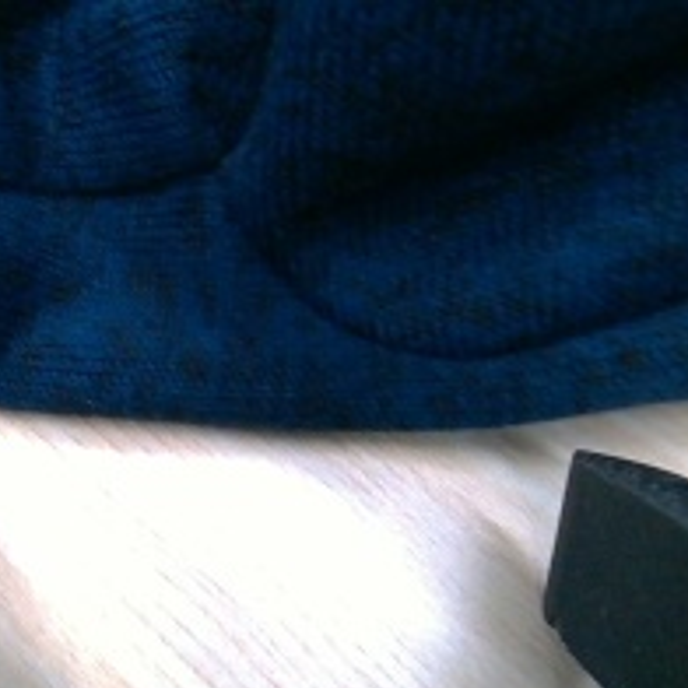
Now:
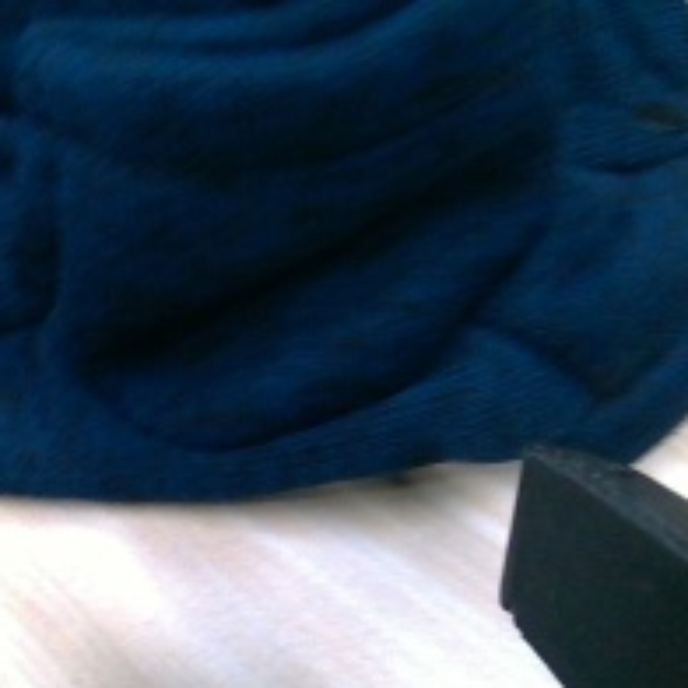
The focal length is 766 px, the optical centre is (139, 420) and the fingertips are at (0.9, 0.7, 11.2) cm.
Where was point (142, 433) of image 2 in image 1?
[354, 332]
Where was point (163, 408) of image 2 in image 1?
[388, 297]
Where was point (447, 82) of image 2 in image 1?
out of view
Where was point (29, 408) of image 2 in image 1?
[189, 297]
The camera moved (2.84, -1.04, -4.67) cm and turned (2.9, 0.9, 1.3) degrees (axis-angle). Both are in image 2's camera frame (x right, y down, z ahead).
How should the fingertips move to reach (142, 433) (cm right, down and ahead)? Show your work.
Same point in image 1: (354, 332)
Lens distortion: small
With the camera's turn undone = (354, 332) rotated by (-2.9, -0.9, -1.3) degrees = (339, 367)
Parallax in x = 339 − 142 = 197 px
Pixels from centre = 339 − 139 = 200 px
Depth = (focal length × move right − pixels from centre × move ahead) / parallax = (766 × 2.84 − 200 × (-4.67)) / 197 = (2175.44 − (-934)) / 197 = 3109.44 / 197 = 15.8 cm
Right of the camera = (x − centre x) × depth / focal length = (142 − 139) × 15.8 / 766 = 0.1 cm
Down from the camera = (y − centre y) × depth / focal length = (433 − 420) × 15.8 / 766 = 0.3 cm
Offset = (right, down, depth) − fingertips = (0.1, 0.3, 15.8) − (0.9, 0.7, 11.2) = (-0.8, -0.4, 4.6) cm
If I closed now, would that point be between the fingertips? no
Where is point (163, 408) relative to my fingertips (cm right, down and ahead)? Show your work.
Same point in image 1: (388, 297)
Lens distortion: small
With the camera's turn undone = (388, 297) rotated by (-2.9, -0.9, -1.3) degrees = (371, 332)
Parallax in x = 371 − 163 = 208 px
Pixels from centre = 371 − 139 = 232 px
Depth = (focal length × move right − pixels from centre × move ahead) / parallax = (766 × 2.84 − 232 × (-4.67)) / 208 = (2175.44 − (-1083.44)) / 208 = 3258.88 / 208 = 15.7 cm
Right of the camera = (x − centre x) × depth / focal length = (163 − 139) × 15.7 / 766 = 0.5 cm
Down from the camera = (y − centre y) × depth / focal length = (408 − 420) × 15.7 / 766 = -0.2 cm
Offset = (right, down, depth) − fingertips = (0.5, -0.2, 15.7) − (0.9, 0.7, 11.2) = (-0.4, -0.9, 4.5) cm
If I closed now, would that point be between the fingertips? no
